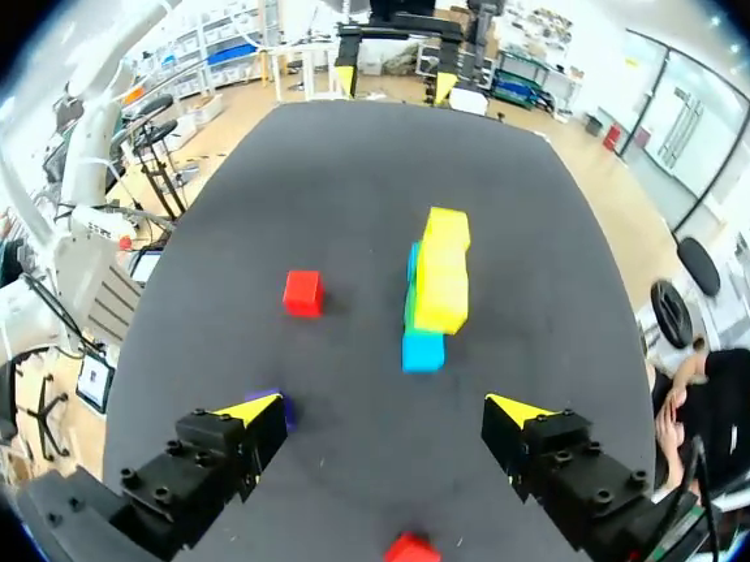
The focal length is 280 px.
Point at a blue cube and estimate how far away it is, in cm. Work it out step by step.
Pixel: (425, 350)
Edge pixels: (402, 351), (444, 351)
Span in the image = 444 - 402 = 42 px
Real span ≈ 3.3 cm
Distance = focal length · real span / span in the image = 280 · 3.3 / 42 = 22.0 cm
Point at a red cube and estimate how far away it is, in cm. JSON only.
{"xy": [302, 292], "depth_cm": 22.9}
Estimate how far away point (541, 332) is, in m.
0.263
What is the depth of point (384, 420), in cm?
21.2
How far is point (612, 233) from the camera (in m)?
1.591
